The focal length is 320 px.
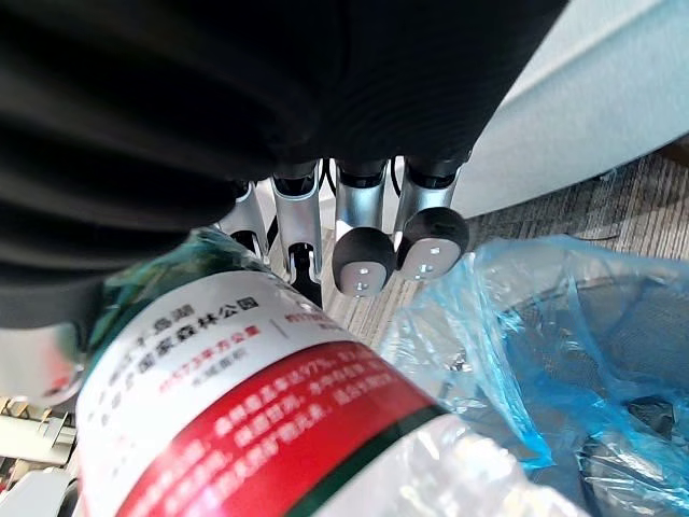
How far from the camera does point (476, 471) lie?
60 mm

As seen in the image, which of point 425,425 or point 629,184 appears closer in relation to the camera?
point 425,425

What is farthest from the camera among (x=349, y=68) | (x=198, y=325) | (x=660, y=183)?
(x=660, y=183)

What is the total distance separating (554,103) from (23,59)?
1.074 feet

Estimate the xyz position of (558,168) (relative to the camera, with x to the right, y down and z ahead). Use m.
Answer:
(0.243, -0.113, 0.353)

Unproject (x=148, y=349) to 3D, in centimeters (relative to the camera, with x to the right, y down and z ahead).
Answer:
(-4.0, 1.6, 7.0)

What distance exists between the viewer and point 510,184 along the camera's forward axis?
15.59 inches

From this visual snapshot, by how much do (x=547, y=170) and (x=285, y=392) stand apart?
0.41 meters

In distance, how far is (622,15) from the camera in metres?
0.20

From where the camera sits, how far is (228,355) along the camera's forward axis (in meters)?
0.07

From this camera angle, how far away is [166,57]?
4.0 centimetres

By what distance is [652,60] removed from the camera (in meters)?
0.23

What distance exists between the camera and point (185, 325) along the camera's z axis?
7.2 centimetres

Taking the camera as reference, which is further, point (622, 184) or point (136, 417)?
point (622, 184)

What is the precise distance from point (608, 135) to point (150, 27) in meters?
0.39

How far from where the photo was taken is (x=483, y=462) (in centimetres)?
6.1

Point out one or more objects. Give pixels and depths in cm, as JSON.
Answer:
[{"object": "bottle", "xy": [269, 408], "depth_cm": 5.8}]

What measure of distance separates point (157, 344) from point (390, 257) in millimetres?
76
